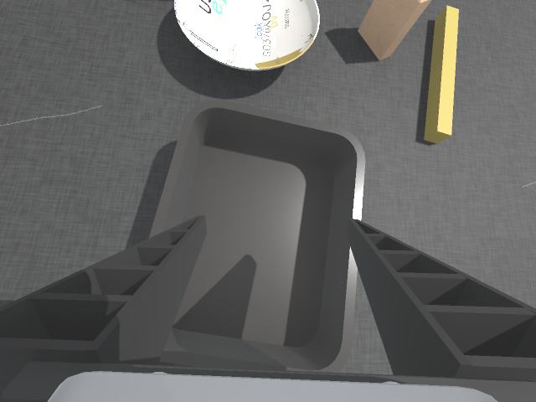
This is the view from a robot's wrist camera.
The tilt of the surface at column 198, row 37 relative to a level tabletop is 44 deg.
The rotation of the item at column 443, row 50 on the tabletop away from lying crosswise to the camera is 76 deg.
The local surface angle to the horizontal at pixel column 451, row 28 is 0 deg.
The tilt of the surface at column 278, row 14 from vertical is 51 deg.
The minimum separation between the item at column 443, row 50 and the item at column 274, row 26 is 10.7cm.
